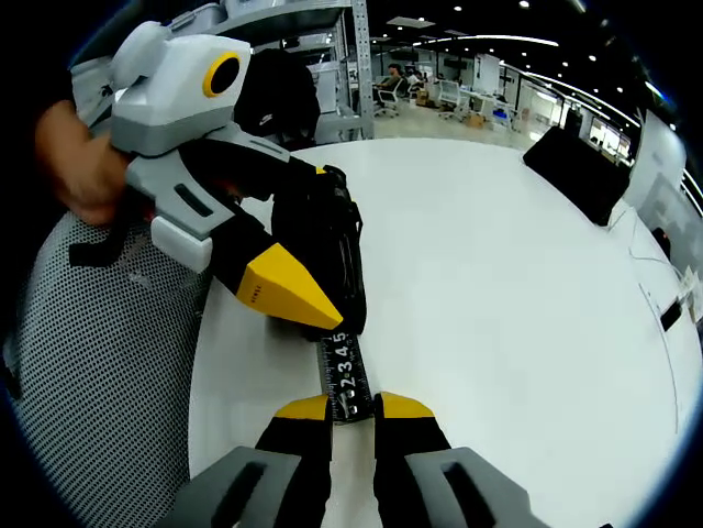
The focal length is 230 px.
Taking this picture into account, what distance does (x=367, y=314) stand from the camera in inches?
6.35

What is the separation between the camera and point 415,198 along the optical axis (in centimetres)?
25.0

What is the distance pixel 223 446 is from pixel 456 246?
244 mm

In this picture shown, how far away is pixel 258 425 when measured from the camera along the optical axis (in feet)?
0.375

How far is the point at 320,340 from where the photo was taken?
13.9 centimetres

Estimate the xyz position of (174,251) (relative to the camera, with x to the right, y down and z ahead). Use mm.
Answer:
(-80, -13, 81)

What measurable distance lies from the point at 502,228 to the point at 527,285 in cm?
7.9

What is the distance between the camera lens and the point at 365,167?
307 millimetres

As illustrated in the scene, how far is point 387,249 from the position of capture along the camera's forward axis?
0.656 feet

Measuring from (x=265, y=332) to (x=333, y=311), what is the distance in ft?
0.246

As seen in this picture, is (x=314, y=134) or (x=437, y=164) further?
(x=314, y=134)

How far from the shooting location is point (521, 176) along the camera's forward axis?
1.006 ft

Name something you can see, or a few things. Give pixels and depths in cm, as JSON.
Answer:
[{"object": "short dark blade", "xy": [343, 369], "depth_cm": 11.6}]

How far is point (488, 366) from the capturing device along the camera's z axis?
0.129 meters

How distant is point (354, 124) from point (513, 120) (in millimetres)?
3892

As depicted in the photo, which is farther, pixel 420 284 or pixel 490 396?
pixel 420 284

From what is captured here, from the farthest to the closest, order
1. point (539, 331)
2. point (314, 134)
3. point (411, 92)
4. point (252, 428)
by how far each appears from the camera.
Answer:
point (411, 92), point (314, 134), point (539, 331), point (252, 428)

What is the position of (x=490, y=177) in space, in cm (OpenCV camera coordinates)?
(21.3, -15.8, 29.2)
